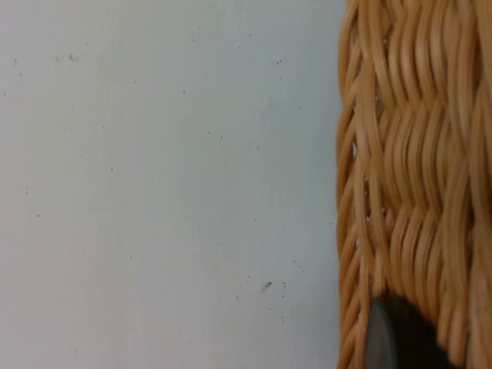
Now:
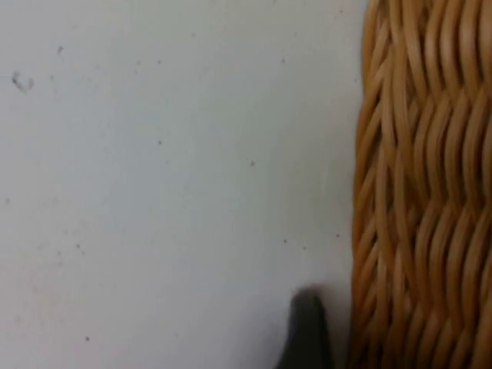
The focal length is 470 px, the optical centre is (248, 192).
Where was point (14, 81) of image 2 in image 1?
[69, 58]
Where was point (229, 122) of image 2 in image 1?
[166, 71]
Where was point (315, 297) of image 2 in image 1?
on the gripper
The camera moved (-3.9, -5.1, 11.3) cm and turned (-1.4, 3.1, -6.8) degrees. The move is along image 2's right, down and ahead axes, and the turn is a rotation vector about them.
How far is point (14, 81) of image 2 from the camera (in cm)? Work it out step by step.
Match in image 1: (69, 58)
Lens distortion: small
With the camera's turn undone = (69, 58) rotated by (1.4, -3.1, 6.8) degrees = (56, 20)
Parallax in y = 20 − 81 = -61 px
Pixels from centre = 20 − 192 = -172 px
Depth = (focal length × move down − pixels from centre × move ahead) / parallax = (470 × (-5.1) − (-172) × 11.3) / (-61) = (-2397 − (-1943.6)) / (-61) = -453.4 / (-61) = 7.4 cm
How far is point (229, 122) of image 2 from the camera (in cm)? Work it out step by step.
Match in image 1: (166, 71)
Lens distortion: small
With the camera's turn undone = (166, 71) rotated by (1.4, -3.1, 6.8) degrees = (155, 47)
Parallax in y = 47 − 122 = -75 px
Pixels from centre = 47 − 192 = -145 px
Depth = (focal length × move down − pixels from centre × move ahead) / parallax = (470 × (-5.1) − (-145) × 11.3) / (-75) = (-2397 − (-1638.5)) / (-75) = -758.5 / (-75) = 10.1 cm
